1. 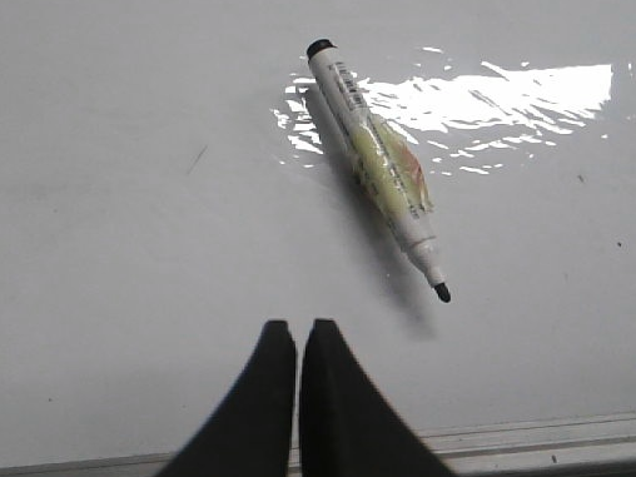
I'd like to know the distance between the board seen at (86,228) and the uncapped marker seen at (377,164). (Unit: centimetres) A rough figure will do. 13 centimeters
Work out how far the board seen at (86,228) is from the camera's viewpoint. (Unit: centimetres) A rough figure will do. 27 centimeters
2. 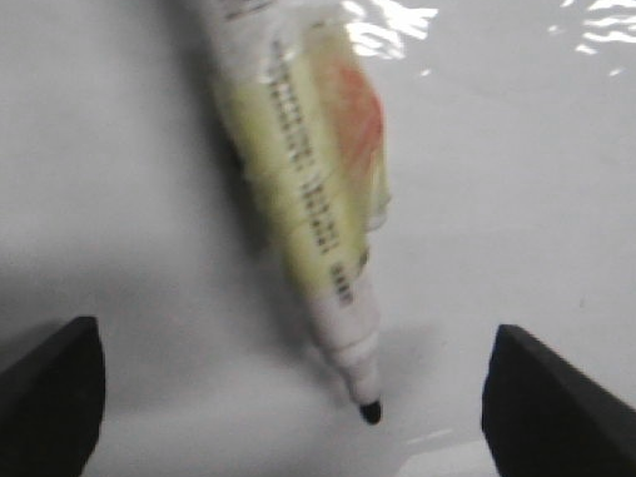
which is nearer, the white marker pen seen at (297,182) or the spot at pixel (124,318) The white marker pen seen at (297,182)
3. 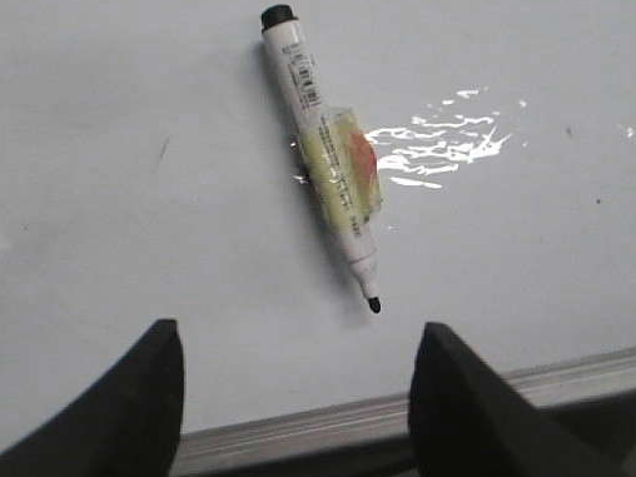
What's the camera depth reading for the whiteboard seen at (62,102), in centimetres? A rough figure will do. 25 centimeters
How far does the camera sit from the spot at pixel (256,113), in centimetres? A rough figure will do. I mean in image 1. 30 centimeters
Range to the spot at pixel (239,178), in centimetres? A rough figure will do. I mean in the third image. 26 centimeters
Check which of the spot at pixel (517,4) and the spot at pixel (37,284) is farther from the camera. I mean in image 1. The spot at pixel (517,4)
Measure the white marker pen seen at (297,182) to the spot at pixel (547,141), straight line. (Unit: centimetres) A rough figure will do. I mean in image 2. 7 centimeters
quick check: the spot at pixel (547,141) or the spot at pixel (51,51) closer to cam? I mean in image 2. The spot at pixel (51,51)
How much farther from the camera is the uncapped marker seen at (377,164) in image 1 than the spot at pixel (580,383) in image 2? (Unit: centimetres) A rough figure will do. 17 centimeters
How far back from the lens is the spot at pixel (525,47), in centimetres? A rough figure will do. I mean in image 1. 32 centimeters
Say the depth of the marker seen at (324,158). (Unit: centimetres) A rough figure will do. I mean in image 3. 24 centimeters
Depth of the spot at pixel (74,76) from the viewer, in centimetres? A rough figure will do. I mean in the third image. 25 centimeters
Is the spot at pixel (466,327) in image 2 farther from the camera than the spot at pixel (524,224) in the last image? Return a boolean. False
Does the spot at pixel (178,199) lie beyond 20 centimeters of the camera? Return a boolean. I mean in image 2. False
